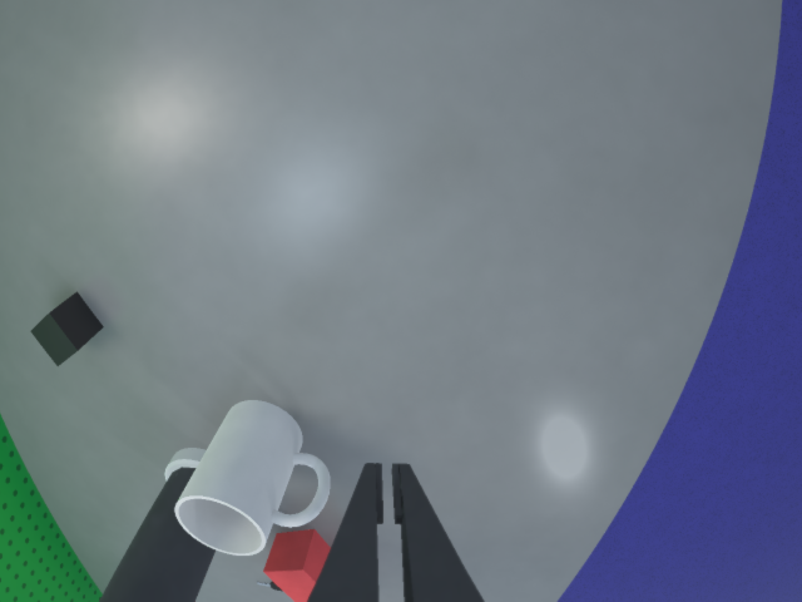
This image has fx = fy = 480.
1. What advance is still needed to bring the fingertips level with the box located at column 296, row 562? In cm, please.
18.2
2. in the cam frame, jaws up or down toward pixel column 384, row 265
up
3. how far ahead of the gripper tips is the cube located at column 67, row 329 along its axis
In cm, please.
18.8
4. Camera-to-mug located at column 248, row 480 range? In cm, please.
33.0
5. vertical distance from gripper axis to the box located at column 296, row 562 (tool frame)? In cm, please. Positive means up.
-29.1
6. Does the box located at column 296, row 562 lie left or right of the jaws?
left
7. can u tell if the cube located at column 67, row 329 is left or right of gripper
left
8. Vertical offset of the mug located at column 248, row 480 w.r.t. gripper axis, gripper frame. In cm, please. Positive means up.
-12.3
